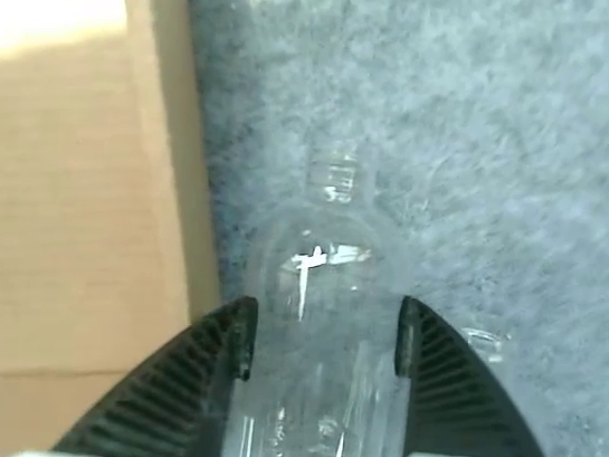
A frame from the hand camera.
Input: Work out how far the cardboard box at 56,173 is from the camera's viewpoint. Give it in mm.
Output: Maybe 127 millimeters.
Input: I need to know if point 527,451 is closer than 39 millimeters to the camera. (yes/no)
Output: no
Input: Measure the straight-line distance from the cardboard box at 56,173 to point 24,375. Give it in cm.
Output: ~6.2 centimeters
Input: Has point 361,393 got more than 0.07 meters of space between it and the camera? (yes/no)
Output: yes
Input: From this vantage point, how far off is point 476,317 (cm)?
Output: 13.7 centimeters, roughly.
